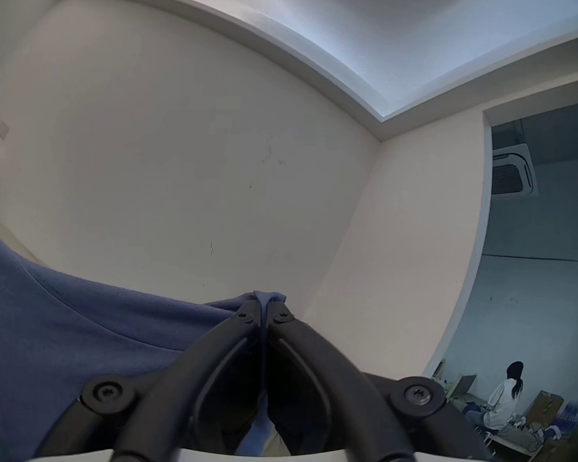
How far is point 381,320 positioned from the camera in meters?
0.86

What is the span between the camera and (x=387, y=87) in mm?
1378

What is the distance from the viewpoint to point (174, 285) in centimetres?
104.2

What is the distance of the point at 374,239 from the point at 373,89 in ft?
3.64

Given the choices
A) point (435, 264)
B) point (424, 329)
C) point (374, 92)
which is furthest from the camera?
point (374, 92)

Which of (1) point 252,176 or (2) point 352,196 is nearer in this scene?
(1) point 252,176

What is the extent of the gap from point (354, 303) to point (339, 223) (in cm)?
52.3

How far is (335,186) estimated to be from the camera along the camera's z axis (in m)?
1.36

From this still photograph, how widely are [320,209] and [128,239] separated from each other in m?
1.10

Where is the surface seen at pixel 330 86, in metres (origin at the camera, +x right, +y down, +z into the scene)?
(0.292, -0.918, 1.214)

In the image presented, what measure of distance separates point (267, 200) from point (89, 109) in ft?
3.98

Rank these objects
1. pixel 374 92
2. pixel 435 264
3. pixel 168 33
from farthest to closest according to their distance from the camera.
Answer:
1. pixel 374 92
2. pixel 168 33
3. pixel 435 264

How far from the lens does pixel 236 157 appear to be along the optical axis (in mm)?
1130

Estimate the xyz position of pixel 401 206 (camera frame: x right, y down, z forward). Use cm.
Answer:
(59.8, -11.7, 108.6)

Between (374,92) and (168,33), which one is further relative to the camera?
(374,92)

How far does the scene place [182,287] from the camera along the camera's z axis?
1058mm

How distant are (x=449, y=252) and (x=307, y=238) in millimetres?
775

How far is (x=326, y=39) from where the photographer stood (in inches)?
47.47

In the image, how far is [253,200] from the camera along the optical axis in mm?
1178

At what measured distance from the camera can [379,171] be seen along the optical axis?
138.5 centimetres

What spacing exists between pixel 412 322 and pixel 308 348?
0.87m

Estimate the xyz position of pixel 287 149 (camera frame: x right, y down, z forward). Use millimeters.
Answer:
(-1, -473, 1237)

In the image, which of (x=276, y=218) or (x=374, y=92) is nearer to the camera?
(x=276, y=218)
